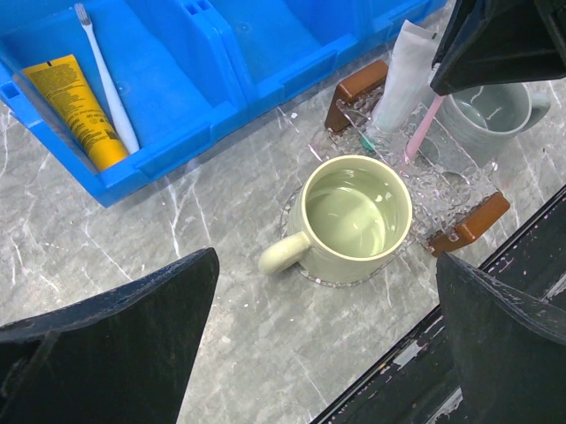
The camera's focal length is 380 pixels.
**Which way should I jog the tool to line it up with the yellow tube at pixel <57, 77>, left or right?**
Left

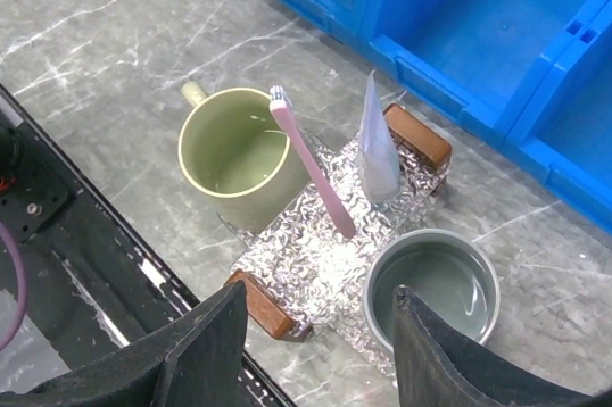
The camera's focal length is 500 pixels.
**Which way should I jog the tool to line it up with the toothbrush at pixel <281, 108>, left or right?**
Left

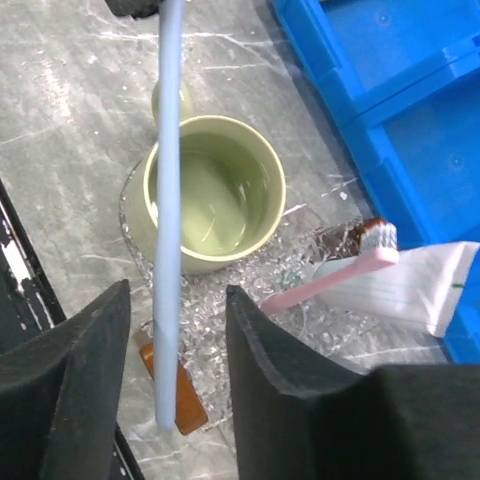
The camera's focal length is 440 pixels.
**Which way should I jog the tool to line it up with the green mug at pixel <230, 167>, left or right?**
Right

